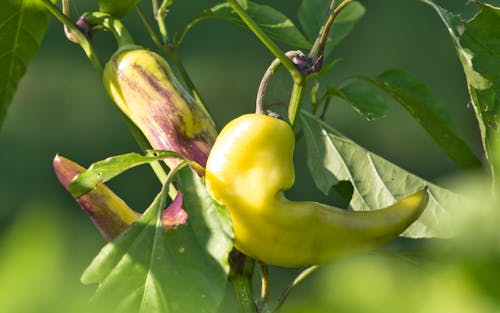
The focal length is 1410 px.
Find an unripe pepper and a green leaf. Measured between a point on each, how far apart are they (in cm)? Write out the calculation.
Unripe pepper: at (280, 218), depth ≈ 54.9 cm
Green leaf: at (371, 177), depth ≈ 65.9 cm
Offset in the image plane ≈ 4.7 cm
Depth offset = 65.9 − 54.9 = 11.0 cm
Total distance = √(offset in the image plane² + depth offset²) = √(4.7² + 11.0²) = 12.0 cm
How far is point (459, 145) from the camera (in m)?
0.661
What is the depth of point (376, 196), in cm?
65.6
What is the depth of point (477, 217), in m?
0.316
